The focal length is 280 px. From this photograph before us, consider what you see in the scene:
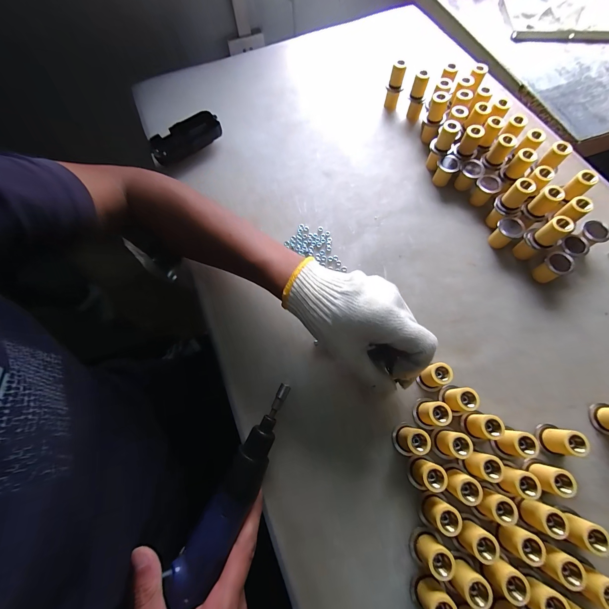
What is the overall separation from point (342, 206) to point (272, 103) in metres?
0.25

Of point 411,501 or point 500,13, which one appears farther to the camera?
point 500,13

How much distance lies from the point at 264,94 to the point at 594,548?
2.294 feet

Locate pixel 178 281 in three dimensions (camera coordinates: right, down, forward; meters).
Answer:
(-0.265, -0.048, 0.583)

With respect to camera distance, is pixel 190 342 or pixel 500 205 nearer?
pixel 500 205

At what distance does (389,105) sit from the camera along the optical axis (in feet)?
1.53

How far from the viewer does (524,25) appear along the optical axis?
0.55m

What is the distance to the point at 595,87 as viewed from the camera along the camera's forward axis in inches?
18.72

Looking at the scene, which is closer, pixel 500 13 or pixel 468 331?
pixel 468 331

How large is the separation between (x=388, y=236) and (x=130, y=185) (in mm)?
308

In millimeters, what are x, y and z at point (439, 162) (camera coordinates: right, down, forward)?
(187, -196, 384)

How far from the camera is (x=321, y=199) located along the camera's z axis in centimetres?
40.0

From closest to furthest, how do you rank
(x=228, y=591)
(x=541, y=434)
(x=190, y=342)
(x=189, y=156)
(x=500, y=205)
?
1. (x=228, y=591)
2. (x=541, y=434)
3. (x=500, y=205)
4. (x=189, y=156)
5. (x=190, y=342)

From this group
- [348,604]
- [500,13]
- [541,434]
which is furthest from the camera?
[500,13]

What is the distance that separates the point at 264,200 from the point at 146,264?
30.9 centimetres

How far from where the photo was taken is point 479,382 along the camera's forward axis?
308 mm

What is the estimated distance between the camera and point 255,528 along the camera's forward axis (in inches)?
9.67

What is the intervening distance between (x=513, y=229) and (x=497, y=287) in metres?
0.07

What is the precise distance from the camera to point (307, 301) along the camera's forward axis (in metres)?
0.25

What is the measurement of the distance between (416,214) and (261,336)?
0.27 meters

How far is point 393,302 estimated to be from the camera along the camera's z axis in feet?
0.78

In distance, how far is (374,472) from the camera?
0.908 ft

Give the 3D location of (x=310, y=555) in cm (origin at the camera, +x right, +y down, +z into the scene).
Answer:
(0.5, 22.6, 25.0)
